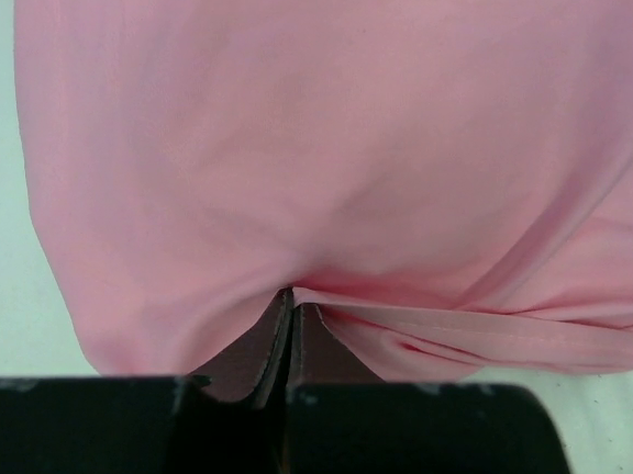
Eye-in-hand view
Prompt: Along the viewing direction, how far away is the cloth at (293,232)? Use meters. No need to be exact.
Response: Around 0.19 m.

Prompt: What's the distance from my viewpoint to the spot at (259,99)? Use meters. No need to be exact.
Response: Around 0.19 m.

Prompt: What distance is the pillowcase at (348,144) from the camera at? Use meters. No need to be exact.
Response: Around 0.19 m.

